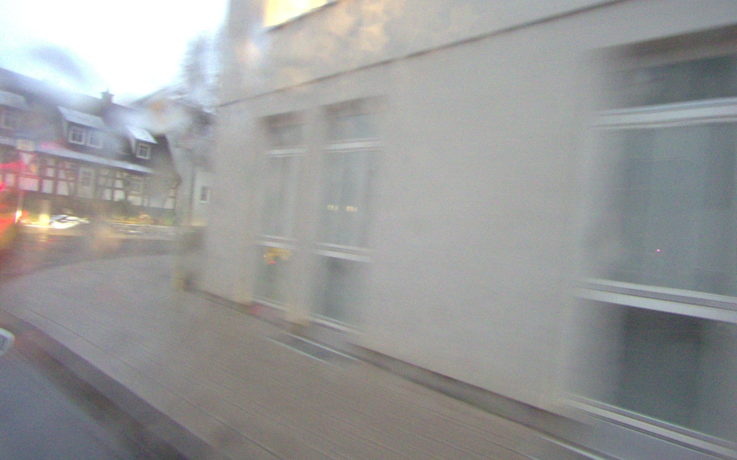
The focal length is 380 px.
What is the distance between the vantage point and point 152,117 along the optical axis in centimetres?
628

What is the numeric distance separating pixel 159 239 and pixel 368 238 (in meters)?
16.1

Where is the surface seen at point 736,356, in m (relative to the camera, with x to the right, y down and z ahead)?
(2.51, 0.77, 2.60)

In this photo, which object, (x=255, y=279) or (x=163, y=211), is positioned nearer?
(x=255, y=279)

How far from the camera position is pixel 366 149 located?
4517 mm

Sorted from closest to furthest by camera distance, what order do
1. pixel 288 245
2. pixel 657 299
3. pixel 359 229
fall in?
pixel 657 299 < pixel 359 229 < pixel 288 245

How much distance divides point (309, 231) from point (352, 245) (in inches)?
24.6

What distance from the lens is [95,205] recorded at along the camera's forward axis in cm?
2507

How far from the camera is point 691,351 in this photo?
2761 mm

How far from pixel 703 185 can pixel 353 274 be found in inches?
127

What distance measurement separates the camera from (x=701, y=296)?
101 inches

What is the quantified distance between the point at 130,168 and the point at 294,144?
90.0 feet

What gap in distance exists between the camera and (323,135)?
4.83m

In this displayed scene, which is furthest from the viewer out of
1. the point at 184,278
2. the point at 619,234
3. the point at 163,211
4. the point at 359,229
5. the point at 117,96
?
the point at 163,211

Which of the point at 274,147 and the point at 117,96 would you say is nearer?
the point at 274,147

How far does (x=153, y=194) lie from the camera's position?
2880 cm

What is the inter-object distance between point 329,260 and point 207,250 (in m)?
2.56

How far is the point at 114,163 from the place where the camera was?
26.5 meters

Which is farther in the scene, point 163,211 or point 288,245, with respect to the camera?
point 163,211

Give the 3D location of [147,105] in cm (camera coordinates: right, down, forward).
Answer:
(-365, -212, 621)

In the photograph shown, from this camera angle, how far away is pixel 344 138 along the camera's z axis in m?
4.88

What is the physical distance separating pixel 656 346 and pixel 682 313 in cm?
41

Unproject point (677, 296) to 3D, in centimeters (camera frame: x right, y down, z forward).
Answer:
(215, 37, 264)
